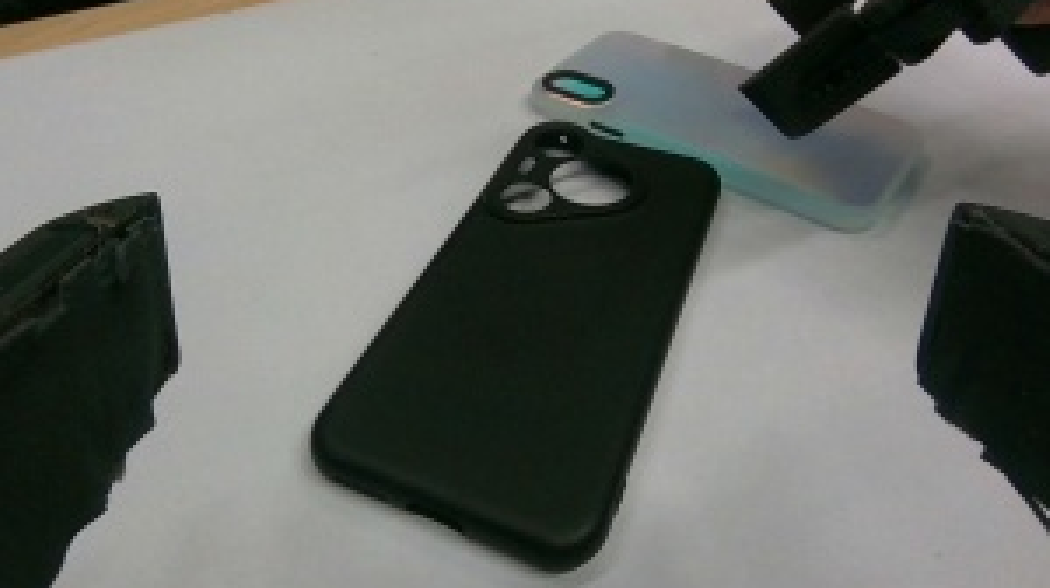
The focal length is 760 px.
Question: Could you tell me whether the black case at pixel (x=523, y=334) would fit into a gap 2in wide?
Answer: No.

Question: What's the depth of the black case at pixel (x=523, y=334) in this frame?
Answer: About 21.5cm from the camera.

